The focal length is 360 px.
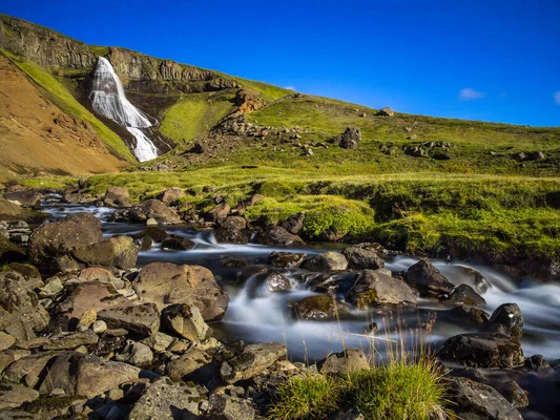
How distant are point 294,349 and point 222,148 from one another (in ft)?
238

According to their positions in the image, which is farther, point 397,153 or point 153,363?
point 397,153

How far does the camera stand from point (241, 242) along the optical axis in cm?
2295

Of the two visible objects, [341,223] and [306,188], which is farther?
[306,188]

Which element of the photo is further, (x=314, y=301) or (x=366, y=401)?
(x=314, y=301)

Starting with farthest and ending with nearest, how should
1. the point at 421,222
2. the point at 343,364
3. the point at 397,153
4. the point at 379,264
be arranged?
the point at 397,153 > the point at 421,222 > the point at 379,264 > the point at 343,364

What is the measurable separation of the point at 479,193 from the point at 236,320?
16.8m

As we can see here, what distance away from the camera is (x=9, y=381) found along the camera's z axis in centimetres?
660

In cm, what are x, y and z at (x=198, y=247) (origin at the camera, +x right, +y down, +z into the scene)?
(-488, 222, 2172)

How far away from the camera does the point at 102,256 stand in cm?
1468

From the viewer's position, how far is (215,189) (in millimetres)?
38498

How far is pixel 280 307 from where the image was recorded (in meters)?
13.3

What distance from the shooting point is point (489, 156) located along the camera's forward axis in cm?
5917

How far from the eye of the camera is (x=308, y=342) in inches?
414

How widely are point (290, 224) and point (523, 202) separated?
1339cm

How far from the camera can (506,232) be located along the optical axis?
1716 cm

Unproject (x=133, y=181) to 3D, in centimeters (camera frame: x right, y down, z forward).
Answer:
(-2100, -416, 5253)

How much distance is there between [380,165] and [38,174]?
59.0 m

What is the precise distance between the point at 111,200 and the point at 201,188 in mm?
9740

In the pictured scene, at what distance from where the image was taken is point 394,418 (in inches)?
193

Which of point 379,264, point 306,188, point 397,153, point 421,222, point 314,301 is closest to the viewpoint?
point 314,301

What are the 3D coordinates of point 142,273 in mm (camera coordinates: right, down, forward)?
(-4875, 2251, 12935)

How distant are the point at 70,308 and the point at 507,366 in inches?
446
